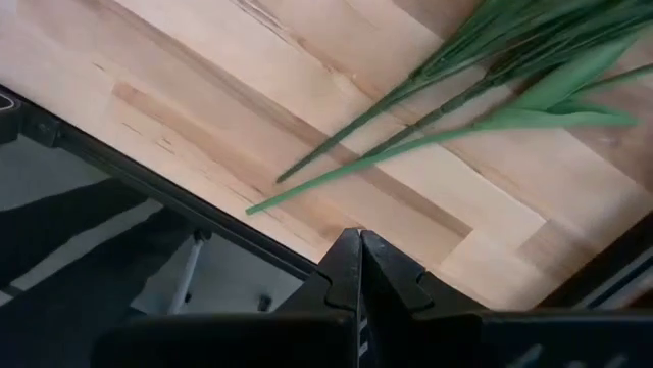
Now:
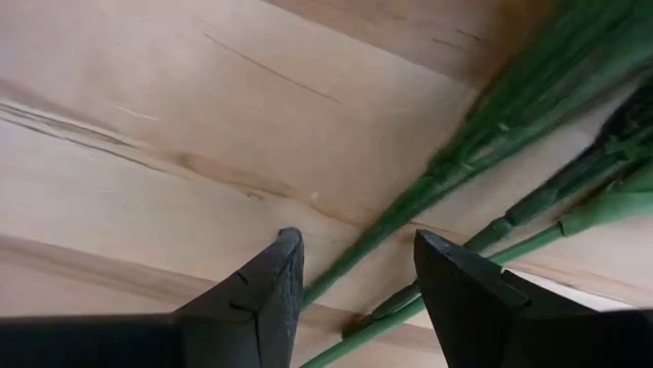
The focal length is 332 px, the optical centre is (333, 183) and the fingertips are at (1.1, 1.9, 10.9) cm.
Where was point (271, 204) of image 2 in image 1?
[334, 75]
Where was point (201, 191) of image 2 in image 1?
[303, 59]
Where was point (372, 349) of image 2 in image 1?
[355, 180]
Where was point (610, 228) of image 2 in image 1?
[503, 135]
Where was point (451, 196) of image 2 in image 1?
[419, 95]
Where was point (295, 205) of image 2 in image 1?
[344, 79]
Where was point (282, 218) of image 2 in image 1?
[336, 85]
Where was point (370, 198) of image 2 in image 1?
[381, 82]
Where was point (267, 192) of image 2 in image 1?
[333, 68]
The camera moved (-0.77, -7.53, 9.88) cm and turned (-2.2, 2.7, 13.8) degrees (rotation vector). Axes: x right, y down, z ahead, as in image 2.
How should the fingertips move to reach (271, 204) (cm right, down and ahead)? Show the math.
In image 1: (334, 75)
Lens distortion: small
Corrected for the turn = (334, 75) rotated by (2.2, -2.7, -13.8) degrees = (291, 65)
Shift in y = 65 - 204 = -139 px
Pixels from centre = 65 - 183 = -118 px
Depth = (focal length * move down - pixels from centre * move ahead) / shift = (332 * (-7.53) - (-118) * 9.88) / (-139) = (-2499.96 - (-1165.84)) / (-139) = -1334.12 / (-139) = 9.6 cm
Right of the camera = (x - centre x) * depth / focal length = (271 - 333) * 9.6 / 332 = -1.8 cm
Down from the camera = (y - centre y) * depth / focal length = (204 - 183) * 9.6 / 332 = 0.6 cm
From the fingertips = (right, down, depth) - fingertips = (-1.8, 0.6, 9.6) - (1.1, 1.9, 10.9) = (-2.9, -1.3, -1.3) cm
Would the fingertips close on that exact spot? maybe
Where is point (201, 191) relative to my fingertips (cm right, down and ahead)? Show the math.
In image 1: (303, 59)
Lens distortion: small
Corrected for the turn = (303, 59) rotated by (2.2, -2.7, -13.8) degrees = (256, 56)
Shift in y = 56 - 191 = -135 px
Pixels from centre = 56 - 183 = -127 px
Depth = (focal length * move down - pixels from centre * move ahead) / shift = (332 * (-7.53) - (-127) * 9.88) / (-135) = (-2499.96 - (-1254.76)) / (-135) = -1245.2 / (-135) = 9.2 cm
Right of the camera = (x - centre x) * depth / focal length = (201 - 333) * 9.2 / 332 = -3.7 cm
Down from the camera = (y - centre y) * depth / focal length = (191 - 183) * 9.2 / 332 = 0.2 cm
From the fingertips = (right, down, depth) - fingertips = (-3.7, 0.2, 9.2) - (1.1, 1.9, 10.9) = (-4.8, -1.7, -1.7) cm
Would the fingertips close on that exact spot? no
